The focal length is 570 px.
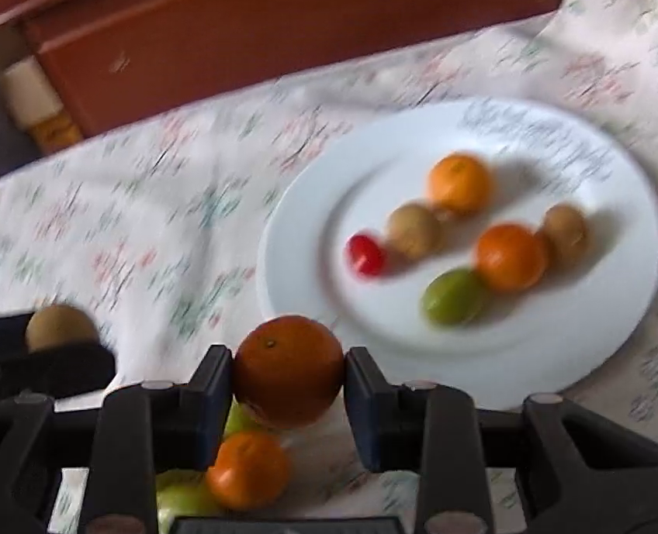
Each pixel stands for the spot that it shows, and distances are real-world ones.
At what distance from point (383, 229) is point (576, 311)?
0.370 feet

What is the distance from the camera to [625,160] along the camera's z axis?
0.908 ft

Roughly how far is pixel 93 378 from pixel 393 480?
0.409 ft

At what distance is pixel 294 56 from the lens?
40.7cm

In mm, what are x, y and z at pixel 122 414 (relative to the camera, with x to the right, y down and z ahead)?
(-32, 23, 84)

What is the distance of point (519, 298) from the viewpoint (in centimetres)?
25.8

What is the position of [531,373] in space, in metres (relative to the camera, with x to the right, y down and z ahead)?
(0.083, 0.045, 0.226)

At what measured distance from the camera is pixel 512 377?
22.7 cm

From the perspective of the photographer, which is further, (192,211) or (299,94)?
(299,94)

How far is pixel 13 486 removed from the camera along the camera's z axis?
0.197 feet

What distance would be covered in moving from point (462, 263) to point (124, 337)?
0.190 m

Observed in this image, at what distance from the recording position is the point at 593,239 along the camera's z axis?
10.36 inches

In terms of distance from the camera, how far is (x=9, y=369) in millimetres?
144

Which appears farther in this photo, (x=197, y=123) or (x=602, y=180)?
(x=197, y=123)

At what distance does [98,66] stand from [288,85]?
0.150 metres

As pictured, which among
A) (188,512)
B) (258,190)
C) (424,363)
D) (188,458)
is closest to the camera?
(188,458)

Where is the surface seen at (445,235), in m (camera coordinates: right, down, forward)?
(0.060, -0.016, 0.294)

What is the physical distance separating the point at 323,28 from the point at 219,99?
0.099 meters

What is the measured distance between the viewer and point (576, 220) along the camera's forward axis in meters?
0.247

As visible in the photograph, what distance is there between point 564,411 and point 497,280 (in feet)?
0.556

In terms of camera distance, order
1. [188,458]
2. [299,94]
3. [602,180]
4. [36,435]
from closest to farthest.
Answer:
[36,435], [188,458], [602,180], [299,94]

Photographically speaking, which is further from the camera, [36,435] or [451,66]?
[451,66]

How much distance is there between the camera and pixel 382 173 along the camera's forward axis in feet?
1.101
